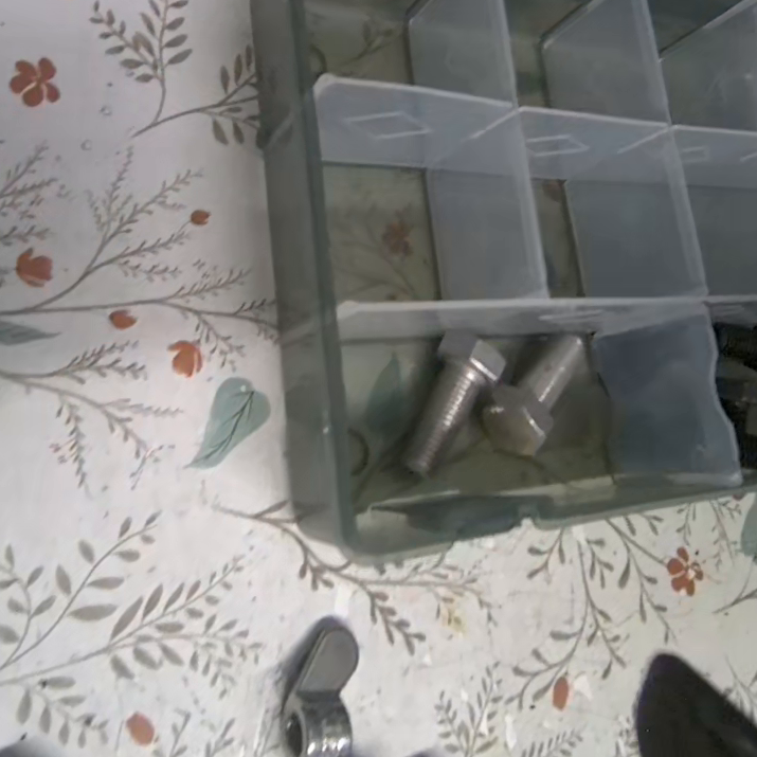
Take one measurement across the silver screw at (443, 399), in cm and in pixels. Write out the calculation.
True size: about 4.9 cm
Edge pixels: (402, 461), (482, 341)
Size in the image = sqrt((482 - 402)^2 + (461 - 341)^2) = 144 px
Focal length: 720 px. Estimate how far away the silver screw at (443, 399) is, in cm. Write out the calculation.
Distance from the camera = focal length * true size / size in the image = 720 * 4.9 / 144 = 24.5 cm
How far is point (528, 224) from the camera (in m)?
0.234
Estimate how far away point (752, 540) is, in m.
0.321
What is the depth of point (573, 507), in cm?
22.9
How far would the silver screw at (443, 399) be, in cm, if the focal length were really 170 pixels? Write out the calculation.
Distance from the camera = focal length * true size / size in the image = 170 * 4.9 / 144 = 5.8 cm
